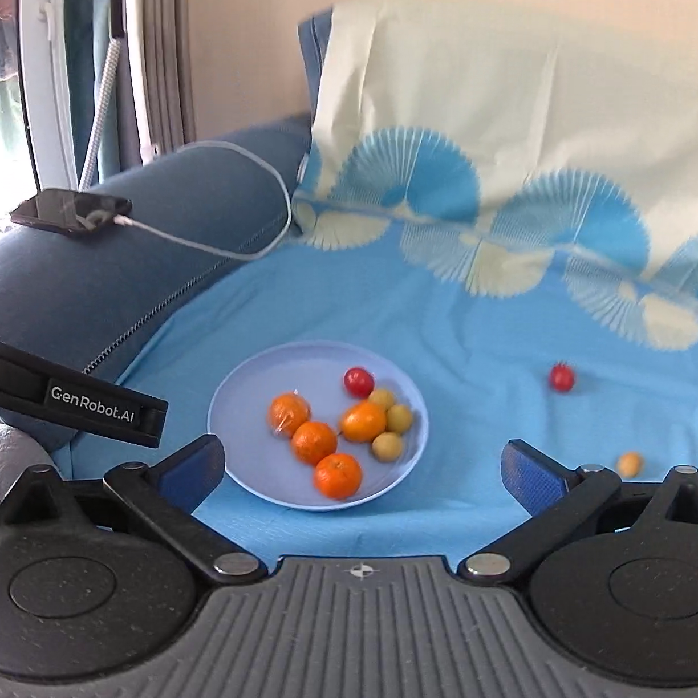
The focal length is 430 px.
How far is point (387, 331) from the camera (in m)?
0.503
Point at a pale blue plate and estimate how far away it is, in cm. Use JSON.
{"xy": [248, 392], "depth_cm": 40.1}
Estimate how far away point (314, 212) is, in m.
0.722
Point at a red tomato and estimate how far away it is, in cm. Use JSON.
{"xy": [358, 381], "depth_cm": 40.6}
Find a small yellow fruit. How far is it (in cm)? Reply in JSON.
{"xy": [629, 463], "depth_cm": 34.1}
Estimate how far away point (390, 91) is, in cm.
62.7
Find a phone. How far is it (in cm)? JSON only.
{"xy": [72, 212], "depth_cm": 36.9}
